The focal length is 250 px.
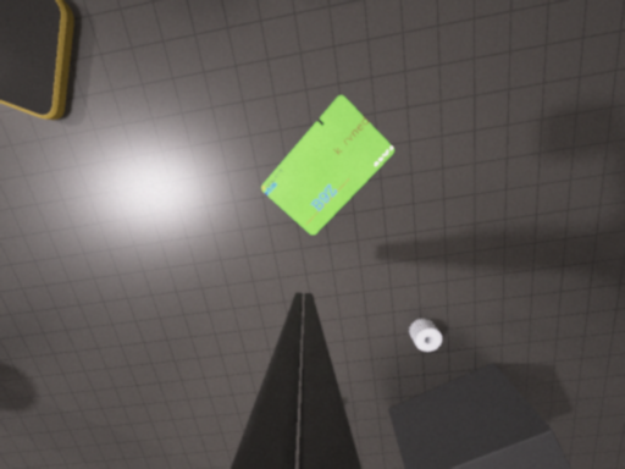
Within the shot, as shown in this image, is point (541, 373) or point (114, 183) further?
point (541, 373)

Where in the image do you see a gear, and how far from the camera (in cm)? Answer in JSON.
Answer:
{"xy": [424, 330], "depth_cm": 20.0}

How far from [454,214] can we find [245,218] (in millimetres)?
157

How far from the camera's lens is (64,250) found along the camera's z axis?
20.7 cm

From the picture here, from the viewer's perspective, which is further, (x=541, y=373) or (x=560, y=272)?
(x=541, y=373)

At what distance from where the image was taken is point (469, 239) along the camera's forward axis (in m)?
0.19

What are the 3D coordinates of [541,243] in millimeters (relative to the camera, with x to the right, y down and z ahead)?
(174, 7, 193)

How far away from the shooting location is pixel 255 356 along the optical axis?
0.23 m

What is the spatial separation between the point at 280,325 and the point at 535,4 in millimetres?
281

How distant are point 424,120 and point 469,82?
0.116ft

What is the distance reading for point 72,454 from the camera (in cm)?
26.5

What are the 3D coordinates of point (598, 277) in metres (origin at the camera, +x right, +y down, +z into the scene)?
(0.224, 0.034, 0.198)

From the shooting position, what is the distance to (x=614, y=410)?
22.9 cm

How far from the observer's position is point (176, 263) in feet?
0.68

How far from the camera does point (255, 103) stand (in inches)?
6.89

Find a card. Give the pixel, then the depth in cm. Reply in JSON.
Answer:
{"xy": [327, 166], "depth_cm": 18.3}

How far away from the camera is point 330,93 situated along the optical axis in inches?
6.77

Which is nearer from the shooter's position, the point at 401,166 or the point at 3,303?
the point at 401,166

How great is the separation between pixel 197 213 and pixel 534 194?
0.820 feet
